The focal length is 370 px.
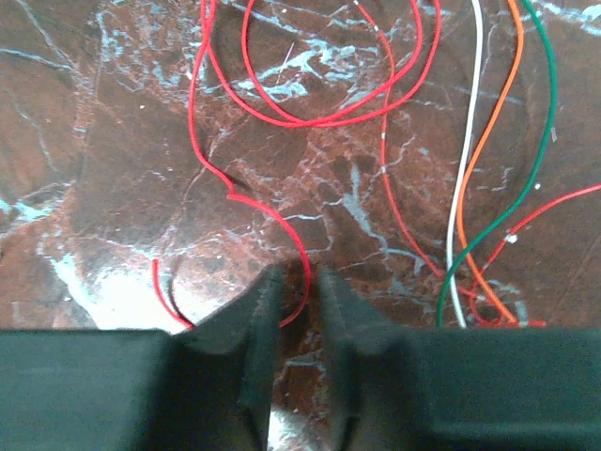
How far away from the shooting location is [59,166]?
0.16 m

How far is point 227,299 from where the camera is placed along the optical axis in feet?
0.50

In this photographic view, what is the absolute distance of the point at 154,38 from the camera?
6.42 inches

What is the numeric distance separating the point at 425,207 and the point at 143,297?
124 millimetres

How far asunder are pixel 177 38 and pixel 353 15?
0.08 metres

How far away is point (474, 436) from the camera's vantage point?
0.03 m

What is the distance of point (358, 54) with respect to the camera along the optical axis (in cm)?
15.9

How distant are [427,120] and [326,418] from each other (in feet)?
0.43

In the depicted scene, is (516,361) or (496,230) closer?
(516,361)

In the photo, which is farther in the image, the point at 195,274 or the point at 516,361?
the point at 195,274

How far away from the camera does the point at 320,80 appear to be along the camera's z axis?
159 millimetres

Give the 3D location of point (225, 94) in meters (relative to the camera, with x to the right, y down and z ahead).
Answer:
(-0.034, -0.058, 0.160)

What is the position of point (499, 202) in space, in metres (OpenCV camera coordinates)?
(0.082, -0.011, 0.152)

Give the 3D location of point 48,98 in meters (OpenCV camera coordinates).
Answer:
(-0.114, -0.058, 0.163)

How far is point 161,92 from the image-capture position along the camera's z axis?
16.1 cm

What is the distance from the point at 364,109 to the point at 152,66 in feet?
0.31

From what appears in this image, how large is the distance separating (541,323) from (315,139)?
0.12m

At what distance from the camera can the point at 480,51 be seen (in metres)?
0.16

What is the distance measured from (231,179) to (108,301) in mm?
73

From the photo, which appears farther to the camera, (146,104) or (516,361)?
(146,104)

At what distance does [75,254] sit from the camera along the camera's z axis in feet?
0.52
